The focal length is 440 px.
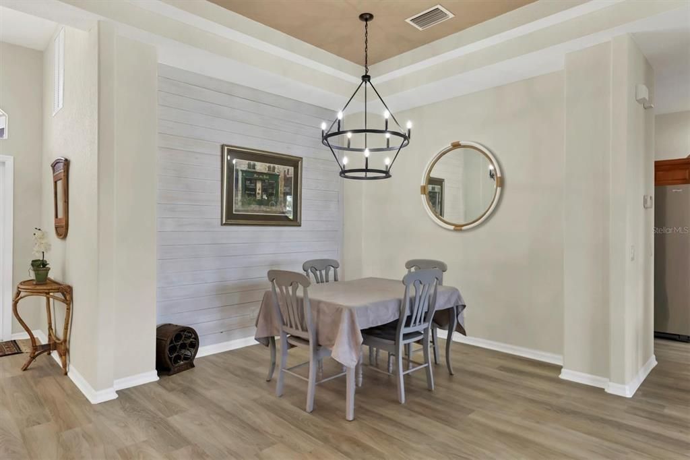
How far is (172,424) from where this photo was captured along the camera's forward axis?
2738 millimetres

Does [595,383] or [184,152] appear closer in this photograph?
[595,383]

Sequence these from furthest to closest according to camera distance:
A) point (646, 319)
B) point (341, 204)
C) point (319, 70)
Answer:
point (341, 204) → point (319, 70) → point (646, 319)

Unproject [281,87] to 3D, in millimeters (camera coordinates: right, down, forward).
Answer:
(-640, -1432, 4414)

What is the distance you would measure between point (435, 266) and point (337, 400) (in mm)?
1594

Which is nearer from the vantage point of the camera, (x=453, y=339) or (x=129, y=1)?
(x=129, y=1)

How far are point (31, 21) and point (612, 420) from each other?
5.80 m

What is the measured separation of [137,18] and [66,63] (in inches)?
45.1

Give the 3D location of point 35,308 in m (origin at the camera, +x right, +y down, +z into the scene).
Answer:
(-3.44, 0.87, 4.89)

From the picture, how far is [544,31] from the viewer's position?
136 inches

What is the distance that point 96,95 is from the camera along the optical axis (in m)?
3.11

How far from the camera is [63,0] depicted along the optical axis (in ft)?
9.32

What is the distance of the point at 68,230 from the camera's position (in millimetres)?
3709

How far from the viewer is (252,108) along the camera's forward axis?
4.53 meters

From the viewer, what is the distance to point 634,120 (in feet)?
11.0

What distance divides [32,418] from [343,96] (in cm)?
380

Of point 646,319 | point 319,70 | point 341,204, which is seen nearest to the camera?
point 646,319

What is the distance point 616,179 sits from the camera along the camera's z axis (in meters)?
3.26

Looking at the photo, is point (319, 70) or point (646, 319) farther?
point (319, 70)

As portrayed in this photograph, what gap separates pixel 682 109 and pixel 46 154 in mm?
7158

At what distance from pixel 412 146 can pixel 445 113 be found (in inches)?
20.7

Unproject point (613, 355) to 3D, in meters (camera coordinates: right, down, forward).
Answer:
(2.00, 0.93, 3.27)

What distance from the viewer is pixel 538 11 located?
3438 millimetres
